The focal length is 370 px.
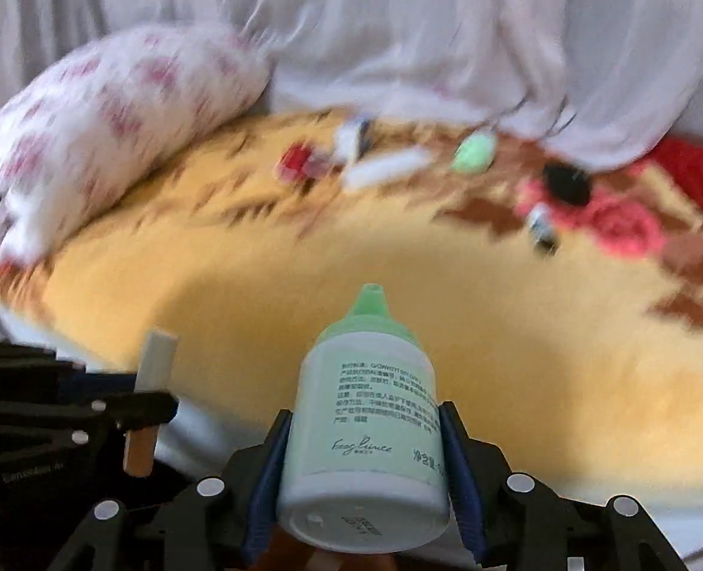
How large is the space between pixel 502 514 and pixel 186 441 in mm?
500

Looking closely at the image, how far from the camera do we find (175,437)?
0.462 meters

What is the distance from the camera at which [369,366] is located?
0.103m

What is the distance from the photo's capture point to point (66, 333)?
0.281m

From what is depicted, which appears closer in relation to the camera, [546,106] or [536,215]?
[536,215]

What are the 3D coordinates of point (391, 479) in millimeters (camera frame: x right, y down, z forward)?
(9, 43, 74)

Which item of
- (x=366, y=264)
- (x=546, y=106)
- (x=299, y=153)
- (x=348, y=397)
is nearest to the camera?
(x=348, y=397)

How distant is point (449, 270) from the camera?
0.268m

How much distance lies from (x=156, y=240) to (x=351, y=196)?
22.3 cm

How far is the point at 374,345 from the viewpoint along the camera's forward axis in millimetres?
111

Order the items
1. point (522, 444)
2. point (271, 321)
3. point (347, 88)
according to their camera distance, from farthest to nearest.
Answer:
1. point (347, 88)
2. point (271, 321)
3. point (522, 444)

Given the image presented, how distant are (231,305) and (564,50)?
0.686 m

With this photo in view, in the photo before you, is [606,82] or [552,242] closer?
[552,242]

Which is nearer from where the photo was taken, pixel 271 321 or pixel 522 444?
pixel 522 444

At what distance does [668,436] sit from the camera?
0.133 metres

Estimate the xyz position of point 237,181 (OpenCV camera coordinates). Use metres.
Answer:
(-0.156, -0.145, 0.474)

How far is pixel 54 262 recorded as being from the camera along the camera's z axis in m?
0.325

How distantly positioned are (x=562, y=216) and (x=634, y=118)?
300mm

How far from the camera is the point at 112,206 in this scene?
1.566 feet

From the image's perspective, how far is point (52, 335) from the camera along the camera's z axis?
0.297m

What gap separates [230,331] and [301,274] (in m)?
0.065

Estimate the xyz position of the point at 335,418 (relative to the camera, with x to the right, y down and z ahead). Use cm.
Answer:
(-0.4, 3.3, 8.8)

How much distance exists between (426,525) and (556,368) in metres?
0.138
